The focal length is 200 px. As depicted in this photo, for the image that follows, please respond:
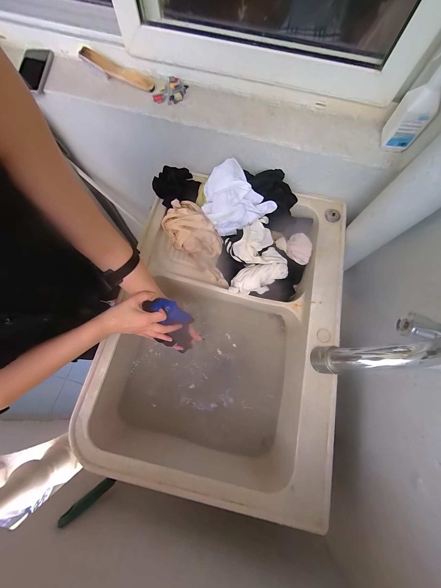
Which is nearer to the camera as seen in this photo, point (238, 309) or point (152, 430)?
point (152, 430)

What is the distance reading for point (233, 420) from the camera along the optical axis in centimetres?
65.4

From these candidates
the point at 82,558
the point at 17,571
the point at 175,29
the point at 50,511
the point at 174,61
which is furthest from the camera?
the point at 174,61

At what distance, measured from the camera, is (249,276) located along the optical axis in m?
0.601

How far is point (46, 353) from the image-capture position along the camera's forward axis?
13.59 inches

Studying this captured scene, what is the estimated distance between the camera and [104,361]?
51.5 cm

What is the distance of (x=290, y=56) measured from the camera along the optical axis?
47.8 cm

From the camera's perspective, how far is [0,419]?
3.427ft

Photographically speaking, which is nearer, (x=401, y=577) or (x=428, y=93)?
(x=401, y=577)

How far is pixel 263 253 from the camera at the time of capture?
1.987 ft

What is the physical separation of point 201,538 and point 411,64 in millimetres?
1116

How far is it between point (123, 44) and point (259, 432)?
44.76 inches

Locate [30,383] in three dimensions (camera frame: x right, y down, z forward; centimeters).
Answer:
(-31.6, 14.9, 33.9)

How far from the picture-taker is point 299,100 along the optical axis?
54.4 centimetres

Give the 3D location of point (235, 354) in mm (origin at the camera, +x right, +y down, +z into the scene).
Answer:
(55, 225, 760)

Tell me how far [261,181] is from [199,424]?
0.748 metres

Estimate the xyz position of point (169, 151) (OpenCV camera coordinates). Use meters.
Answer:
(-0.165, -0.461, 0.660)

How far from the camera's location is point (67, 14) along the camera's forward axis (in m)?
0.539

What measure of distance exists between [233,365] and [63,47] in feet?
3.563

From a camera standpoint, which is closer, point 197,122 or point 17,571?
point 17,571

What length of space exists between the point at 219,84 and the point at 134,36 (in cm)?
22.7

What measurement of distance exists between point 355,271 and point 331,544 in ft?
2.232

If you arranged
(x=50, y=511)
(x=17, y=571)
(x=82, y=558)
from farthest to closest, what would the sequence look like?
(x=50, y=511), (x=82, y=558), (x=17, y=571)
